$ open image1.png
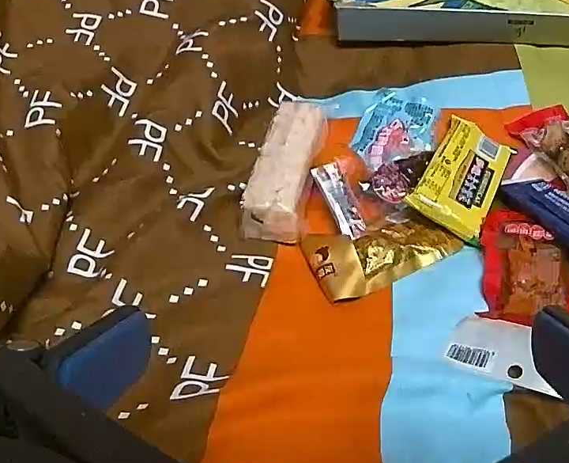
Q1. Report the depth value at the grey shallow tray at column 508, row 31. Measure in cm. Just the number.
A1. 47.1

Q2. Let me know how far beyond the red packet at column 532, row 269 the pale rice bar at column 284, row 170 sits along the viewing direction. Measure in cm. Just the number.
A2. 5.8

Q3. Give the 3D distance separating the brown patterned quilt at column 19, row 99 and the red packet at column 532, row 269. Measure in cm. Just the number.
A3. 35.9

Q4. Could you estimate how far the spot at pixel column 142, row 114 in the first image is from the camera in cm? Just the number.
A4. 40.7

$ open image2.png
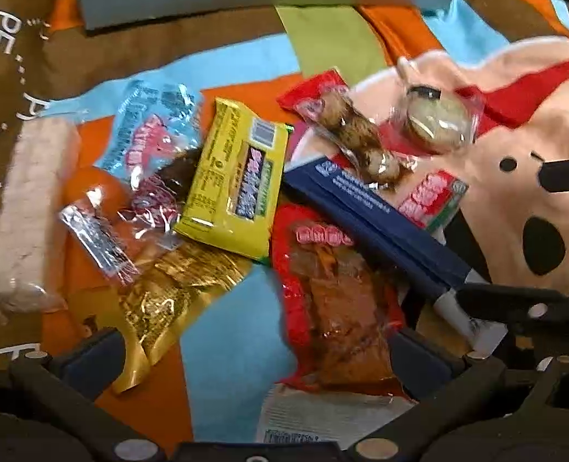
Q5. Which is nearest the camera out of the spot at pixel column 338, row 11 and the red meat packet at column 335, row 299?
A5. red meat packet at column 335, row 299

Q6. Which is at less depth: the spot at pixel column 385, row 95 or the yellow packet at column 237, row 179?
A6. yellow packet at column 237, row 179

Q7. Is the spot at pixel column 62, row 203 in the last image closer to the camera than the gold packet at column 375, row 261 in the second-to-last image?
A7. Yes.

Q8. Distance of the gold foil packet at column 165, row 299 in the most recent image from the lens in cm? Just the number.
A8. 19.9

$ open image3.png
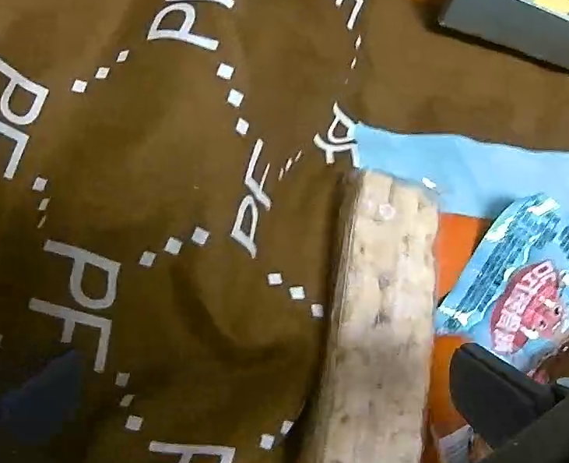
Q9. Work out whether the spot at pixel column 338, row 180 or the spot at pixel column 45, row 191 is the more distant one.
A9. spot at pixel column 338, row 180

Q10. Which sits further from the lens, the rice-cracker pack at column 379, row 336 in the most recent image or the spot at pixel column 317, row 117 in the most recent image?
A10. spot at pixel column 317, row 117 in the most recent image

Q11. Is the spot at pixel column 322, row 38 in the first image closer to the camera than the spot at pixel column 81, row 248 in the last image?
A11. No.

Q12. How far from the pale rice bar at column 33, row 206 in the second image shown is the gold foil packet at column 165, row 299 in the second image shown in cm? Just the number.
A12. 8.6

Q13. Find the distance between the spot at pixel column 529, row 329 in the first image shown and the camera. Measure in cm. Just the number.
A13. 28.5

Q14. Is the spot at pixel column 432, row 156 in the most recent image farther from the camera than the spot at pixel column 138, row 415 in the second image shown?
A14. Yes.

